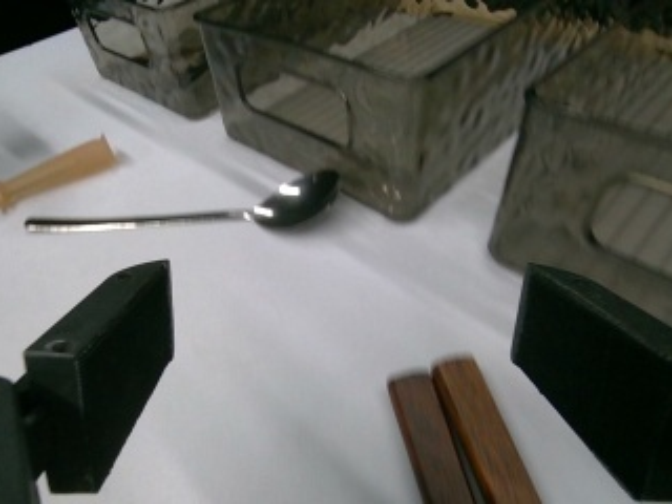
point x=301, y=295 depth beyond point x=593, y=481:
0.056 m
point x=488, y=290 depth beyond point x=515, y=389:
0.030 m
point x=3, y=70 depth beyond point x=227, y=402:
0.254 m
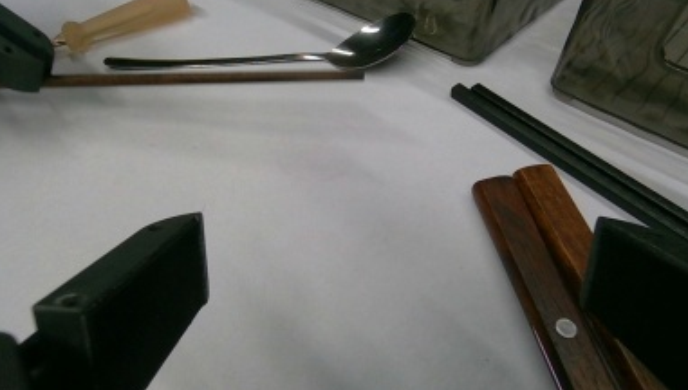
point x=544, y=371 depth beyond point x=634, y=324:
0.040 m
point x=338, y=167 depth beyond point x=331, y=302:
0.038 m
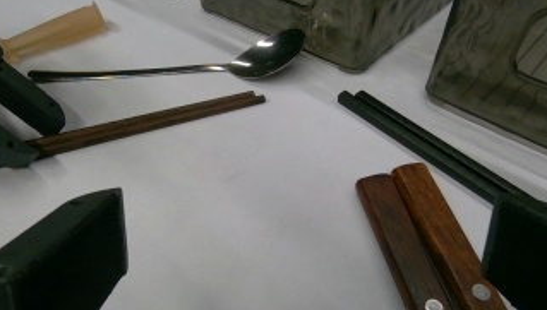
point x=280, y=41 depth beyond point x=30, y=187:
0.042 m
